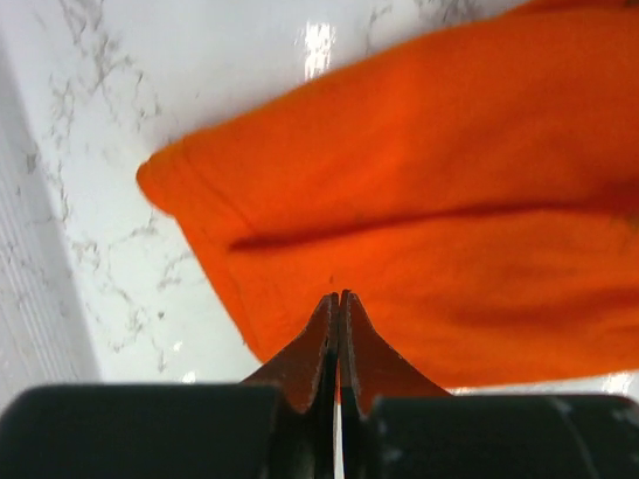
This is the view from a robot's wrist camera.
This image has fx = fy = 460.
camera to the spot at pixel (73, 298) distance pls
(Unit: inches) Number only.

11.5

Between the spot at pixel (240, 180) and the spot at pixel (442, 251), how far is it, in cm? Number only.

9.9

